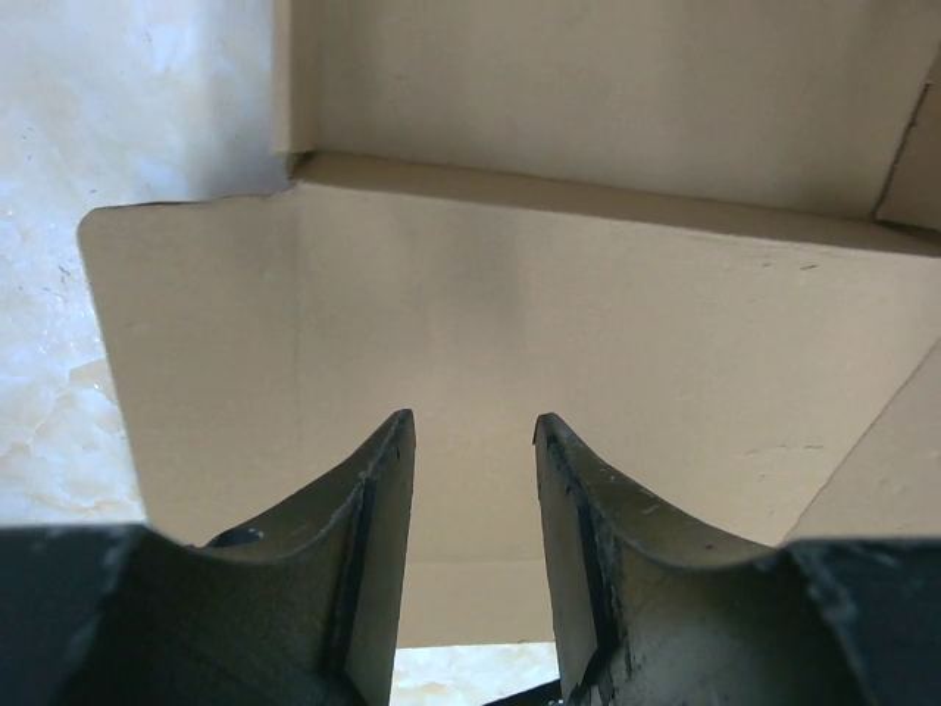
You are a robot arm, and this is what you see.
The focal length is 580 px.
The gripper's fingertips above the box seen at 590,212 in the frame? no
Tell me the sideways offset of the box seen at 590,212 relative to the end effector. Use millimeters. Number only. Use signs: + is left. -34
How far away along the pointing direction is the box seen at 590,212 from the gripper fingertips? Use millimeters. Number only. 72
